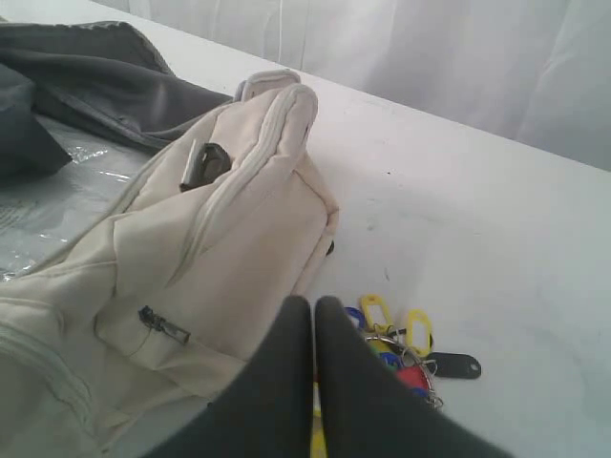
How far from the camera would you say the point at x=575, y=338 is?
45.4 centimetres.
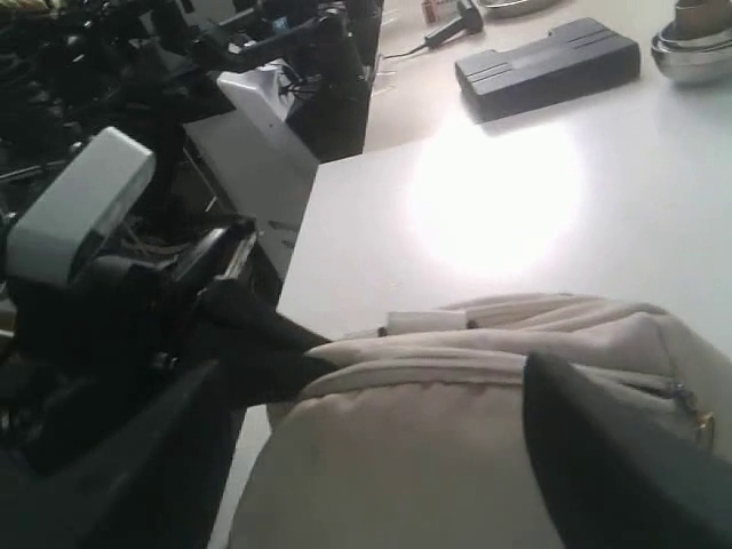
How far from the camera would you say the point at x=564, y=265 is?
62.6 centimetres.
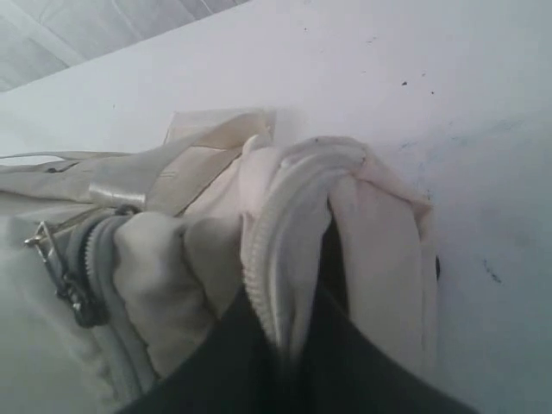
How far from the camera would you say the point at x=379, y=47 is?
41.6 centimetres.
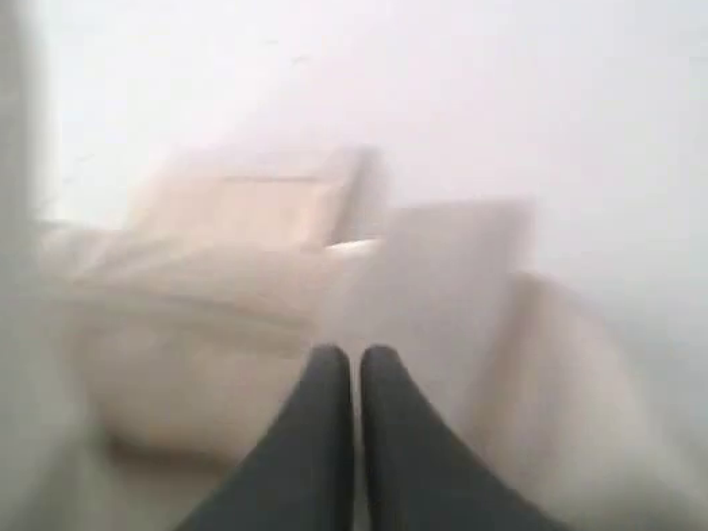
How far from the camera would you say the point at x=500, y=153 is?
31.1 centimetres.
